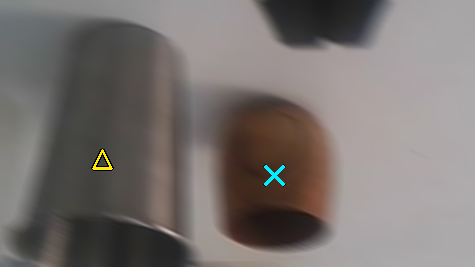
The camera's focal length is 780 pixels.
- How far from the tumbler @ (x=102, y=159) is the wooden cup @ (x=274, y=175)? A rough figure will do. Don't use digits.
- four inches
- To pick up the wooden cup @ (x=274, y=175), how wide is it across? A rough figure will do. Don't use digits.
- three inches
